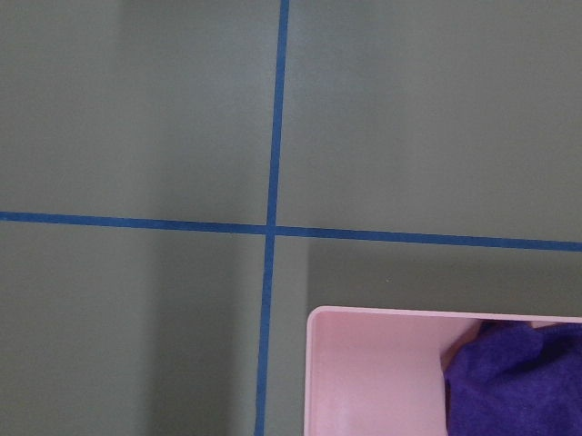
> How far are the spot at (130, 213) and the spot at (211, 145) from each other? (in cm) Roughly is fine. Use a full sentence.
The distance from the spot at (130, 213) to the spot at (211, 145) is 12 cm.
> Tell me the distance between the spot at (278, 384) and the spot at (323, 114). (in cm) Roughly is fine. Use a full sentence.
The direct distance between the spot at (278, 384) and the spot at (323, 114) works out to 30 cm.
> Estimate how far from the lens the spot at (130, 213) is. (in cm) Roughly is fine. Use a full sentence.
The distance from the camera to the spot at (130, 213) is 46 cm.
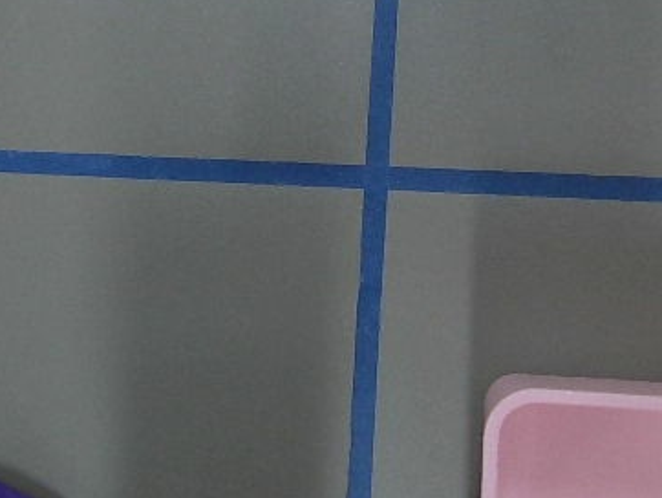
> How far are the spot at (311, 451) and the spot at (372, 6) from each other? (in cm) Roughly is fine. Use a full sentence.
The distance from the spot at (311, 451) to the spot at (372, 6) is 19 cm.
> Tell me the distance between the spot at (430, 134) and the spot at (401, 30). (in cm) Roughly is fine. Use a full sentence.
The direct distance between the spot at (430, 134) and the spot at (401, 30) works out to 5 cm.
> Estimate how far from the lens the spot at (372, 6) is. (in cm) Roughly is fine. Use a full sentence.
The distance from the camera to the spot at (372, 6) is 36 cm.
